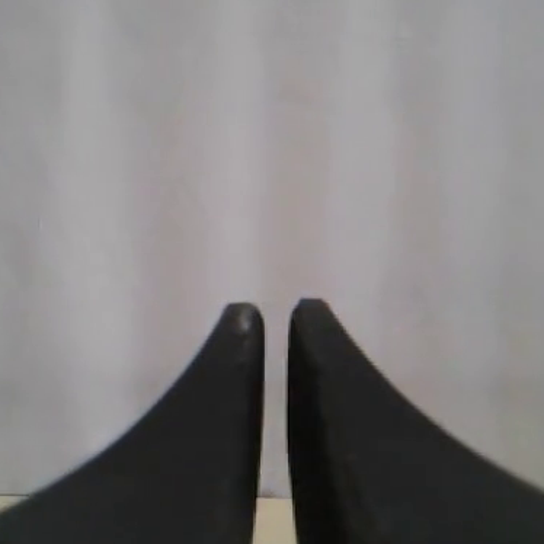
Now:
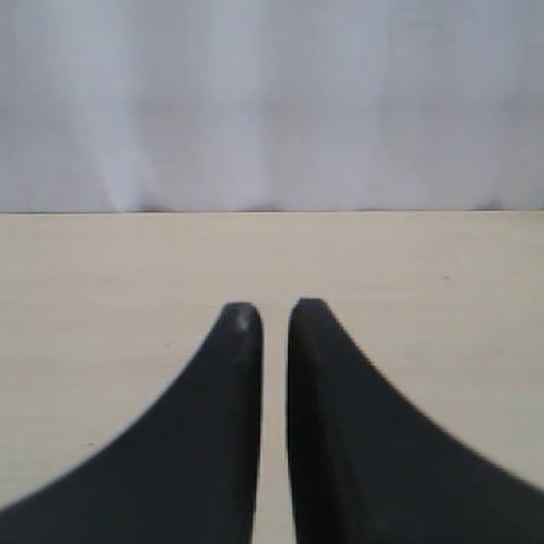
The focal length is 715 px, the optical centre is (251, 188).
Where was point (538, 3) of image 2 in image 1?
[515, 295]
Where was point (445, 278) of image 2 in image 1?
out of view
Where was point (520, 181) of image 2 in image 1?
[517, 469]
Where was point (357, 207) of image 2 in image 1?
hidden
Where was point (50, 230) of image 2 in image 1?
hidden
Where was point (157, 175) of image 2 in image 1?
hidden
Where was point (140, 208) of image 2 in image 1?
hidden
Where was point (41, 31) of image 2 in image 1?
[50, 311]
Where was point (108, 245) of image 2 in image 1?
hidden
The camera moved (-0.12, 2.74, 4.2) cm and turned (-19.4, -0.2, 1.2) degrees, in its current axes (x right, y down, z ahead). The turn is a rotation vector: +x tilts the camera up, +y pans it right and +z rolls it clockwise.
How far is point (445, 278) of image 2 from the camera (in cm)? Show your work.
Same point in image 1: out of view, so can't triangulate
Depth: about 61.0 cm
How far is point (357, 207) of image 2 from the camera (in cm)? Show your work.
Same point in image 1: hidden, so can't triangulate
Depth: about 74.5 cm
